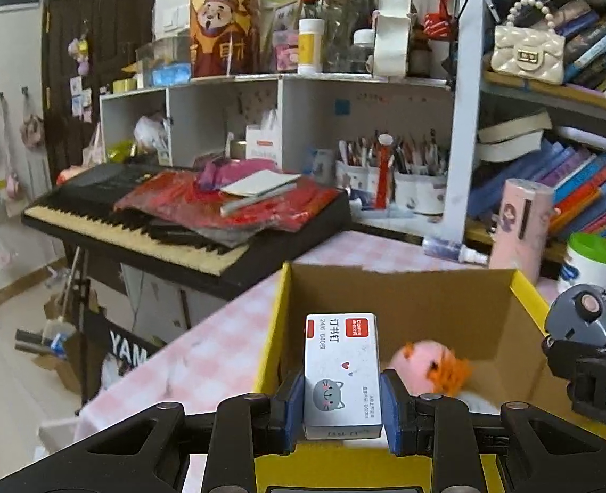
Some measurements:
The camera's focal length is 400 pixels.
Operator: How far back from the lens is the pink plush seen at (425, 363)?
Robot: around 31.9 cm
Operator: Estimate the distance between the camera and the cardboard box seen at (478, 304).
Robot: around 37.6 cm
Operator: If you stretched a string from the pink plush seen at (425, 363) straight to the cardboard box seen at (478, 304), how long would it be?
Robot: around 10.3 cm
Operator: Between the little white staple box seen at (342, 374) and pixel (143, 97), which is at greater depth?
Robot: pixel (143, 97)
Operator: Is pixel (416, 267) nearer to the camera than pixel (264, 386), or the other way round?
Robot: pixel (264, 386)
Operator: Which lies at the greater depth: pixel (291, 329) or pixel (188, 38)?
Robot: pixel (188, 38)
